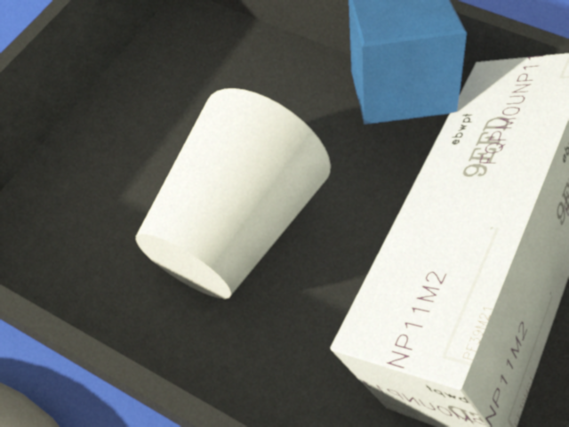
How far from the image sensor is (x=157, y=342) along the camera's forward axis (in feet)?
1.171

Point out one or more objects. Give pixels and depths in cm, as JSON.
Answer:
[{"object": "cup", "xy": [232, 191], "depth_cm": 31.5}]

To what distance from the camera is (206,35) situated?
1.548 feet

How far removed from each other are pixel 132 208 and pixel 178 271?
0.252 feet

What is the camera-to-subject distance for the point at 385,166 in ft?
1.350

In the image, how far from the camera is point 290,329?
1.178ft

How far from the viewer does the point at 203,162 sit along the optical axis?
32.2 cm

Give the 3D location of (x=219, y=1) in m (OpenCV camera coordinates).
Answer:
(-0.053, -0.171, 0.485)

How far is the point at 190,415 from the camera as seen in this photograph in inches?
10.52

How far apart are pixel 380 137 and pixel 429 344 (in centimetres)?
19.1

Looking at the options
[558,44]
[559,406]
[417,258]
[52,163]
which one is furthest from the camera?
[52,163]

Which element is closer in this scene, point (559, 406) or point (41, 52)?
point (559, 406)

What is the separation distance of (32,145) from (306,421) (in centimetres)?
26.2

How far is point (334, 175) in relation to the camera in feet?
1.342

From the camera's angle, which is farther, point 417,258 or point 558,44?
point 558,44

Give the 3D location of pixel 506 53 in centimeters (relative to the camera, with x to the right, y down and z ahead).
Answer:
(14.3, -10.3, 38.7)

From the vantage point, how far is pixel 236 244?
315 mm

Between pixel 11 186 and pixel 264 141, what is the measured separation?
0.645ft
